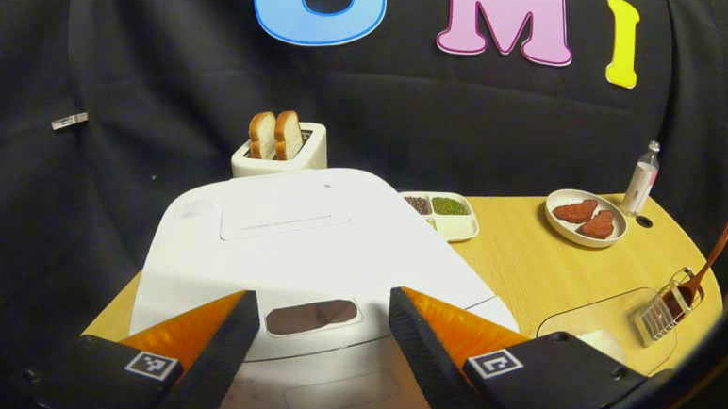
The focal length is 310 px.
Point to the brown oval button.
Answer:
(312, 317)

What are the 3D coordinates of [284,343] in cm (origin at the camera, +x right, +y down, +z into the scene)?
(-4.1, 9.2, 15.1)

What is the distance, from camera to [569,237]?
485 mm

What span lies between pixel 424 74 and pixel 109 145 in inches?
31.51

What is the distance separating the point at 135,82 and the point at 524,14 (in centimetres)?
91.8

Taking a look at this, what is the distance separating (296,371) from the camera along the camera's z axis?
5.39 inches

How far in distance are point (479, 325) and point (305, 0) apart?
0.646 metres

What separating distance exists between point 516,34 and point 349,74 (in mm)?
380

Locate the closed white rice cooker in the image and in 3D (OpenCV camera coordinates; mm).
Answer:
[297, 237], at (-52, 30, 236)

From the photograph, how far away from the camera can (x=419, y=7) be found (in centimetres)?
47.6

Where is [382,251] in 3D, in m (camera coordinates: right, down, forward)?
(0.014, 0.040, 0.226)

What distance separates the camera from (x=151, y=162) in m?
0.636

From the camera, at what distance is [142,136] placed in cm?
58.8

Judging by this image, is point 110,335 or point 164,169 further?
point 164,169

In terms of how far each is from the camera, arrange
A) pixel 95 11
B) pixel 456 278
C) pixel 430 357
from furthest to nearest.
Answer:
pixel 95 11 → pixel 456 278 → pixel 430 357

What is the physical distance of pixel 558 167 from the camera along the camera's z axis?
621 millimetres

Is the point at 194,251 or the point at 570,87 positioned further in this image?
the point at 570,87

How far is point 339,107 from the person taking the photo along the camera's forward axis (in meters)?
0.592

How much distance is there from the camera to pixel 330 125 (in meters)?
0.614
